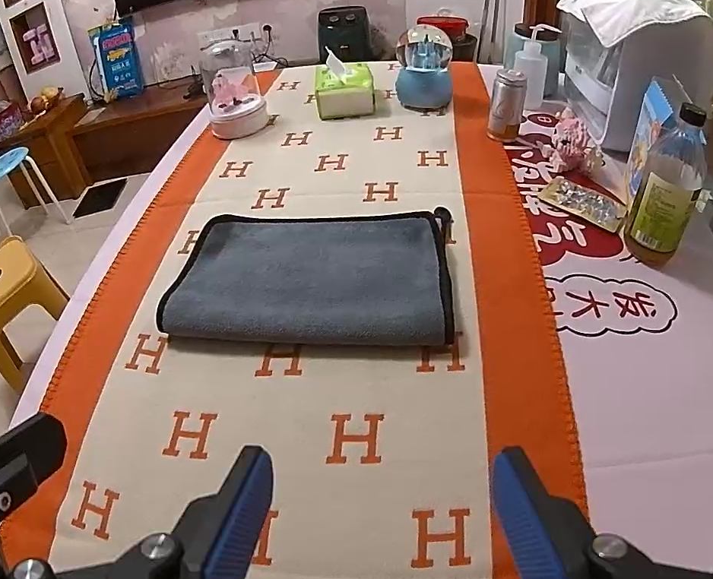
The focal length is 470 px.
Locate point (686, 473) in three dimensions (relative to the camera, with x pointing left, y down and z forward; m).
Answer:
(-0.287, 0.154, 0.306)

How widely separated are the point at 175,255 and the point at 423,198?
32.4 centimetres

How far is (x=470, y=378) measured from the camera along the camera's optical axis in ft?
1.310

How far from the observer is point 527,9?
1416 mm

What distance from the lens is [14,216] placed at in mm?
2243

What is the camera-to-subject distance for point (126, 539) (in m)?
0.313

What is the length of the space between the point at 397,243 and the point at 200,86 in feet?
6.574

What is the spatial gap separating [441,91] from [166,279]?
0.553 meters

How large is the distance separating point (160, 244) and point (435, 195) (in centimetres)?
36.7

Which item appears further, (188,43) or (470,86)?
(188,43)

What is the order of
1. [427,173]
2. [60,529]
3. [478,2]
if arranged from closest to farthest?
[60,529] → [427,173] → [478,2]

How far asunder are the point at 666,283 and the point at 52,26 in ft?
9.569

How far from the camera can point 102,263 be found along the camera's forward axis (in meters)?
0.567

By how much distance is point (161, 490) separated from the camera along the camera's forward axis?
34.4 centimetres

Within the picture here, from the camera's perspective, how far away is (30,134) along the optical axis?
6.232ft

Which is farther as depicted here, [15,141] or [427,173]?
[15,141]

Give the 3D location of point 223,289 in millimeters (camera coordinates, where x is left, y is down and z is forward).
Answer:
(142, -2, 484)

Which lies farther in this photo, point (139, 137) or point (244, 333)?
point (139, 137)

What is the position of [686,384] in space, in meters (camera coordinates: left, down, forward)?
(-0.323, 0.087, 0.367)

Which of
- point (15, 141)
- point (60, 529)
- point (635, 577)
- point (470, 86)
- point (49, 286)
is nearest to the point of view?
point (635, 577)

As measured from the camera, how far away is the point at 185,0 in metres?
1.923

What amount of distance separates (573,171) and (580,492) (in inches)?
19.13

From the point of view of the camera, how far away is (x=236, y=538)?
9.0cm
